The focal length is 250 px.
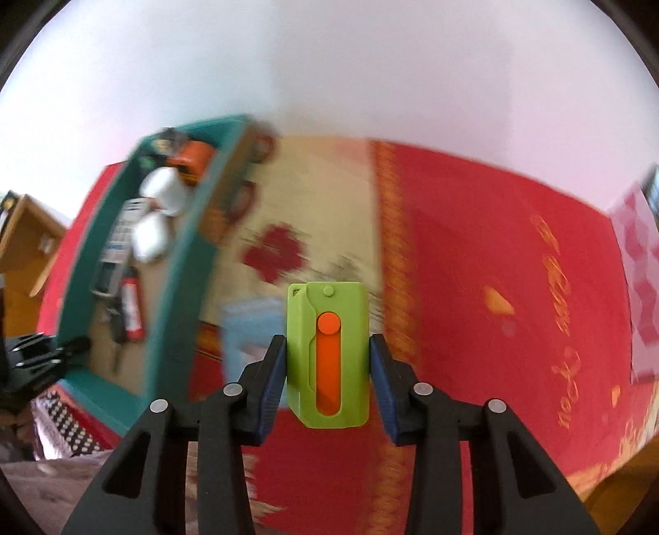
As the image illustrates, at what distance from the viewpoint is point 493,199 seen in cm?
20.4

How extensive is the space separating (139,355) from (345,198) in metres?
0.233

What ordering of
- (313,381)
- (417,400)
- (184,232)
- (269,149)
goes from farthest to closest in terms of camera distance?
(269,149) > (184,232) > (313,381) > (417,400)

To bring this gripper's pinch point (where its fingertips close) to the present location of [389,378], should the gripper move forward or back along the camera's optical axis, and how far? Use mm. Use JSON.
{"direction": "back", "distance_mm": 45}

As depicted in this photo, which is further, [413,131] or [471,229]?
[413,131]

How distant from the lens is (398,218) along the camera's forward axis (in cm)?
20.2

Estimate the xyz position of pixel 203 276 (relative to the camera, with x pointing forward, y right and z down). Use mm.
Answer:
(183, -100, 0)

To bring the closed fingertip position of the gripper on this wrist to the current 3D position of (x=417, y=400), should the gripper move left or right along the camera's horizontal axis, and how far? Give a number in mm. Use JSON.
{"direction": "right", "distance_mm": 27}

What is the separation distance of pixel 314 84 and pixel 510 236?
230mm

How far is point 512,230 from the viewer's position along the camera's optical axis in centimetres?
19.1

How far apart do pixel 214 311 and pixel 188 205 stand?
123 mm

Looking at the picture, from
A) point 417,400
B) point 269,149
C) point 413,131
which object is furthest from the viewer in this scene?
point 269,149

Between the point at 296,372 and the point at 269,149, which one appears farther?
the point at 269,149

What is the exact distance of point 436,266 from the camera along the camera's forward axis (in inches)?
7.25

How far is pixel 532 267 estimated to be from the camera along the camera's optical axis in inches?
6.92

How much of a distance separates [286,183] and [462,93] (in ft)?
0.619

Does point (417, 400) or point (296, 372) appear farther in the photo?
point (296, 372)

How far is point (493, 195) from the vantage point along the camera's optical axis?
0.676ft

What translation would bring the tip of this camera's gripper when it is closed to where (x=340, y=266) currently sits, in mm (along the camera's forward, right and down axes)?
(61, 7, -44)

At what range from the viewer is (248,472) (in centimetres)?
13.6

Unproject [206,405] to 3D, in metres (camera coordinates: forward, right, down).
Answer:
(0.065, -0.038, 0.040)

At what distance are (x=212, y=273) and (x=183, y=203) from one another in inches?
3.77

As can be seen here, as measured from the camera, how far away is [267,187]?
22.6 cm

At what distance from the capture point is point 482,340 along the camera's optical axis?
0.524ft

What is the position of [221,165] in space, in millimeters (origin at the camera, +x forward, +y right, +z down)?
(188, -92, -95)

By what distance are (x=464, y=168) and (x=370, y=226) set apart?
0.131 metres

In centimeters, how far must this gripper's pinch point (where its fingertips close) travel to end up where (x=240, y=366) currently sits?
8.0
